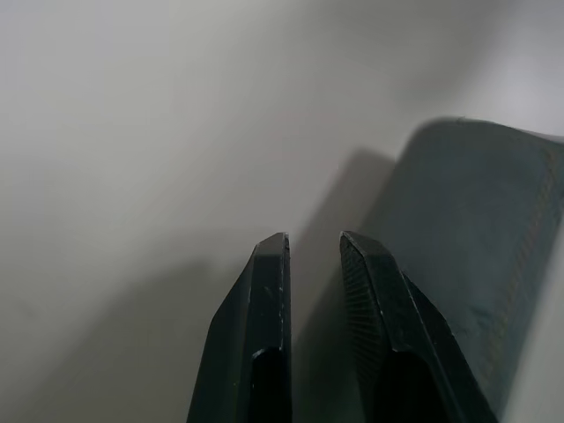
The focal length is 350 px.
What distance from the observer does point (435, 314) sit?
67 mm

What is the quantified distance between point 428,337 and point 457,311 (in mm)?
36

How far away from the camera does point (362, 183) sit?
139mm

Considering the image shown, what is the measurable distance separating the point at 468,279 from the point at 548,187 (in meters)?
0.046

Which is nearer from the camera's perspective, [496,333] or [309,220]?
[496,333]

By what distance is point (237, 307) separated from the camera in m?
0.068

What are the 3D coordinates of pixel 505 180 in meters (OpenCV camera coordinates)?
(0.074, -0.011, 0.114)

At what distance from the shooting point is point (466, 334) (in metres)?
0.089

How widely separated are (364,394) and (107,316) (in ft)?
0.279

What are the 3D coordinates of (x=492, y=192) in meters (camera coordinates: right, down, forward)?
(0.068, -0.007, 0.113)

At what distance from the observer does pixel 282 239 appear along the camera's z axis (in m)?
0.090

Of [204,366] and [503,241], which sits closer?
[204,366]

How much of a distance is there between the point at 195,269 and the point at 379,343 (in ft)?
0.249

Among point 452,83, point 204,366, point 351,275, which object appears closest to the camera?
point 204,366

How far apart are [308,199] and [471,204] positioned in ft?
0.187

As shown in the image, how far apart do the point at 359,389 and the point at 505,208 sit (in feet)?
0.250

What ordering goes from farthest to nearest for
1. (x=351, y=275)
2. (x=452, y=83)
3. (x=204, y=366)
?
(x=452, y=83) → (x=351, y=275) → (x=204, y=366)

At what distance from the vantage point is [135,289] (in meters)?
0.117

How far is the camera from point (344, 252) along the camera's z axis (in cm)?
9.2

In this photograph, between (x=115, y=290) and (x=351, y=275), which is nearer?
(x=351, y=275)

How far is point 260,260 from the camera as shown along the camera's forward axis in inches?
3.04

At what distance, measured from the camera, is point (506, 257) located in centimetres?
10.2

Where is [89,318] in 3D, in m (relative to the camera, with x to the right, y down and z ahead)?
(-0.062, 0.034, 0.112)
